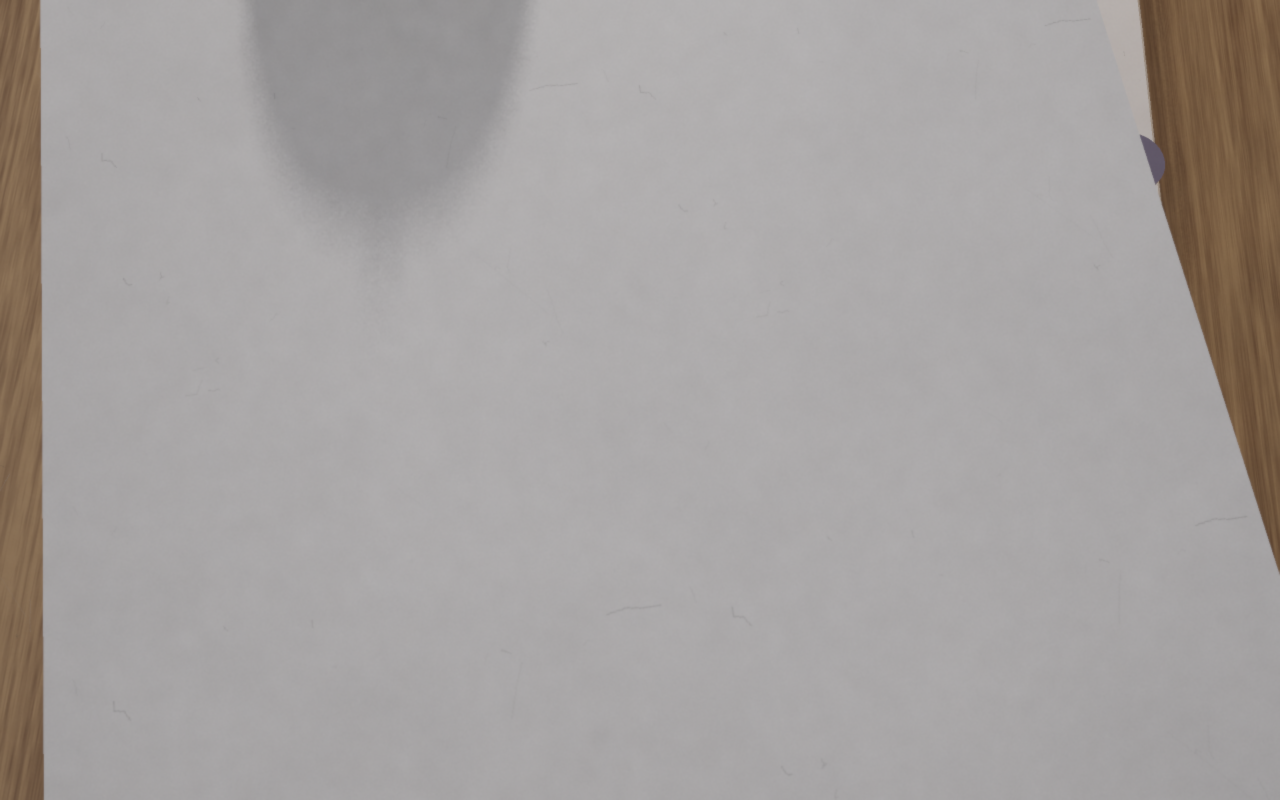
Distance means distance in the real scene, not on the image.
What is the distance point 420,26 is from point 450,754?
0.18m

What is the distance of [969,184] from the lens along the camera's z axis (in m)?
0.32

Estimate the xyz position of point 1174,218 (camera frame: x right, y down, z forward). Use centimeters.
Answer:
(47.9, -16.3, 117.7)

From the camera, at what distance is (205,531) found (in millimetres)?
286

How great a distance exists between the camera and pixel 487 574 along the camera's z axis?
284mm

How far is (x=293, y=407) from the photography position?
29.6 cm

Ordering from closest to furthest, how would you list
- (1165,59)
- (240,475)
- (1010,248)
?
(240,475) → (1010,248) → (1165,59)

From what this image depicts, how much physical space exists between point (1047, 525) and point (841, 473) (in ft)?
0.15

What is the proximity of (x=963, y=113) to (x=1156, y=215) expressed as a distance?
52mm

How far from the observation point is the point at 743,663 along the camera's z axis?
0.913 feet

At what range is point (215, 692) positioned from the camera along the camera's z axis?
27.5cm

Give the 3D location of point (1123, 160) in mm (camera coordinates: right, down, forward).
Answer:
(118, -58, 320)

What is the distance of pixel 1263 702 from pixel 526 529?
161 mm

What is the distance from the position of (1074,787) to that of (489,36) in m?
0.22

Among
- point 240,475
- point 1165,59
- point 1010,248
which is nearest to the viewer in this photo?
point 240,475

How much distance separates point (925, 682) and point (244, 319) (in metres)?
0.17

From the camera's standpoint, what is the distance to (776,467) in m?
0.29

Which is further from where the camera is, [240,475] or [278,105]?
[278,105]

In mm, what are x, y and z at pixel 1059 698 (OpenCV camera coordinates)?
(88, 63, 277)

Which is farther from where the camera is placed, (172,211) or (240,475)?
(172,211)

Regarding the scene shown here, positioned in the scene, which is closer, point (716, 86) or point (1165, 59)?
point (716, 86)

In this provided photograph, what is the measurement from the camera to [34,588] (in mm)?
1334

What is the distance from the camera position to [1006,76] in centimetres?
32.7
